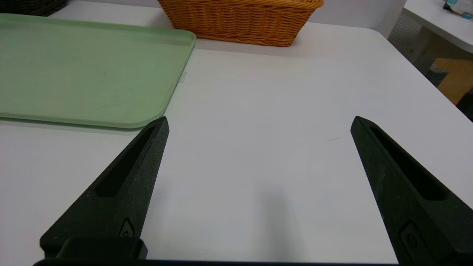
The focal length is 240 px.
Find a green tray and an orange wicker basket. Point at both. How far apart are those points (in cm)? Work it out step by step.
Green tray: pixel (91, 72), depth ≈ 33.3 cm
Orange wicker basket: pixel (263, 22), depth ≈ 40.8 cm
Gap in the image plane ≈ 27.0 cm
Depth gap = 40.8 − 33.3 = 7.5 cm
Total distance = √(gap in the image plane² + depth gap²) = √(27.0² + 7.5²) = 28.0 cm
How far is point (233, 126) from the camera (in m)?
0.275
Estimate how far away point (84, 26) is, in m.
0.440
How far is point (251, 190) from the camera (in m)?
0.215
